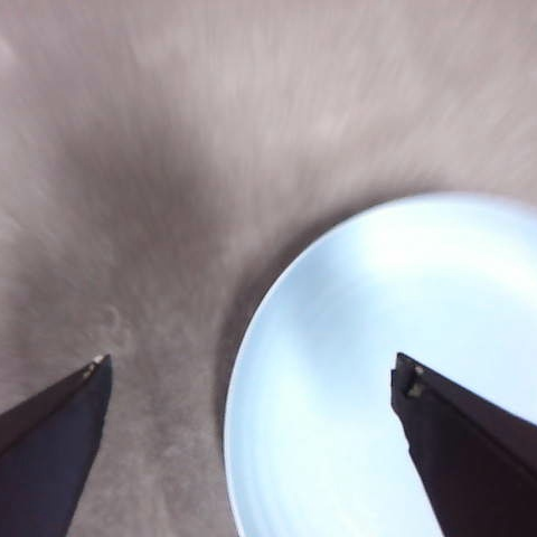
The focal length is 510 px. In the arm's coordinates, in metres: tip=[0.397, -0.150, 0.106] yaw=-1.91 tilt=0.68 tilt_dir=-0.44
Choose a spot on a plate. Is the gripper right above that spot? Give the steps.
Plate: at (378, 302)
Where the gripper would land: (238, 394)
Offset right in the picture: about 0.066 m
Offset up in the picture: about 0.044 m
Picture right, in the arm's axes = (cos(yaw), sin(yaw)) = (cos(-1.91), sin(-1.91)) = (-0.333, -0.943)
Picture up, in the arm's axes = (-sin(yaw), cos(yaw)) = (0.943, -0.333)
Move = offset right * picture right + offset up * picture up = 0.066 * (-0.333, -0.943) + 0.044 * (0.943, -0.333) = (0.020, -0.077) m
Goal = tip + move = (0.397, -0.150) + (0.020, -0.077) = (0.417, -0.227) m
Length of the move = sqrt(0.020^2 + (-0.077)^2) = 0.080 m
Lined up (within 0.02 m)? 0.080 >= 0.02, so no
